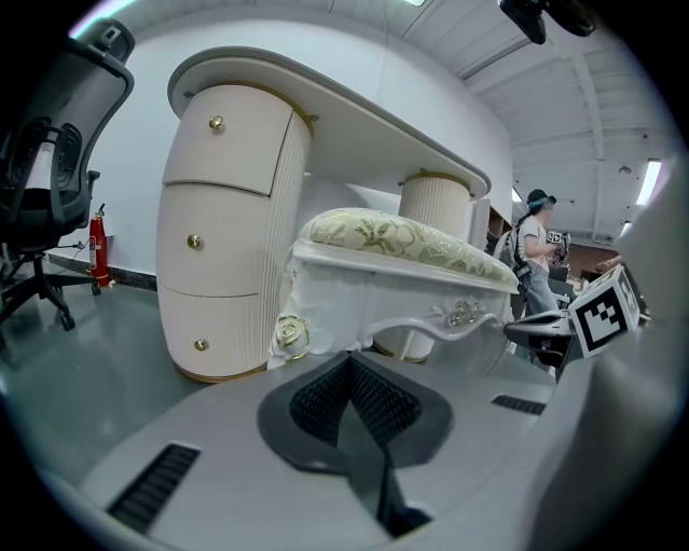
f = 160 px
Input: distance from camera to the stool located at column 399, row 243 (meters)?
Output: Roughly 0.10 m
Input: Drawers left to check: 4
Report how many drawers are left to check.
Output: There are 4 drawers left to check.
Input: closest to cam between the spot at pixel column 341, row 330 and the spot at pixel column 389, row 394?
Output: The spot at pixel column 389, row 394
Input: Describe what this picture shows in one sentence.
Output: A wide-angle gripper camera view shows a cream dressing table with gold-knobbed drawers and a white floral-cushioned stool in a large room, with an office chair and a fire extinguisher to the left and a person in a cap to the right.
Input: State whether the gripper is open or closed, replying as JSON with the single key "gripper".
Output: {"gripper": "closed"}
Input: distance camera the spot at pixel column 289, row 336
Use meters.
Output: Roughly 0.09 m
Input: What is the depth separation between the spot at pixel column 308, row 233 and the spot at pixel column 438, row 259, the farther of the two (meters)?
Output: Roughly 0.02 m
